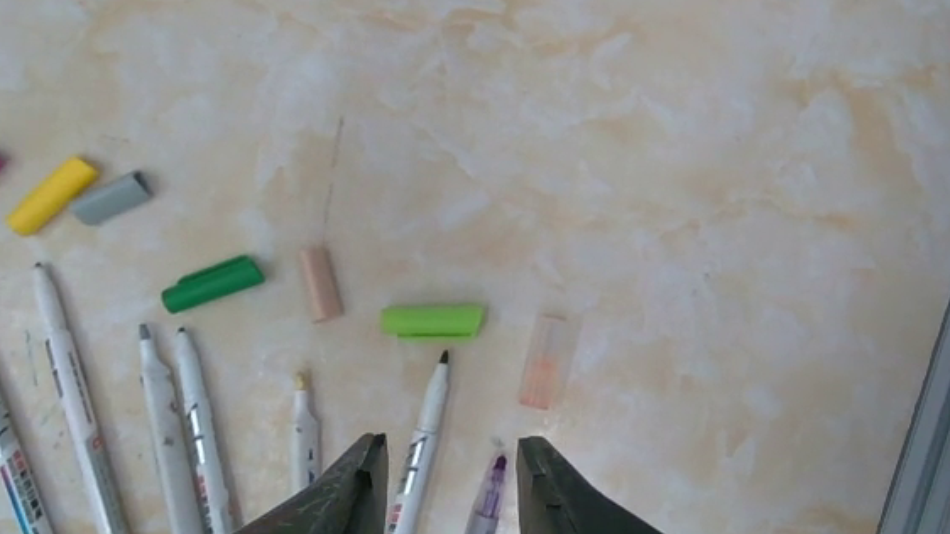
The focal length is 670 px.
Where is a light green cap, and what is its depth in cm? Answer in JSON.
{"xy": [433, 320], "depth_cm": 27.5}
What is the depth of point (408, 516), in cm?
27.6
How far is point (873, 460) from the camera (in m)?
0.288
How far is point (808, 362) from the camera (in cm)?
28.7
